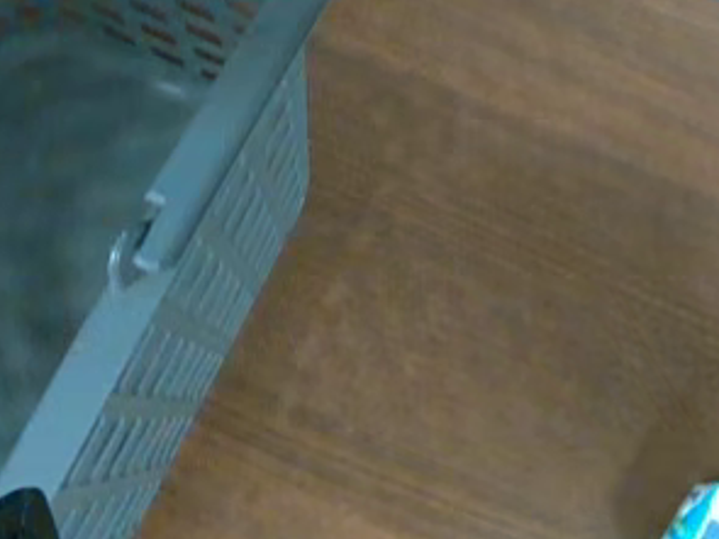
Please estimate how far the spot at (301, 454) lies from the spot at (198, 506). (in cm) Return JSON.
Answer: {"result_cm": 6.7}
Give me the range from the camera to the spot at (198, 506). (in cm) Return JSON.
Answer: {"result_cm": 49.6}
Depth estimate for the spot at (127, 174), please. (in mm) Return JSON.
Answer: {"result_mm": 522}
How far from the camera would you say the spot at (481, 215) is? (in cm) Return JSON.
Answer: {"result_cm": 52.4}
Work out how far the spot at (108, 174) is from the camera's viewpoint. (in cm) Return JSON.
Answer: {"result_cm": 52.3}
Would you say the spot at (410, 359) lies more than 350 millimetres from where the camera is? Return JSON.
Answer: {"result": true}
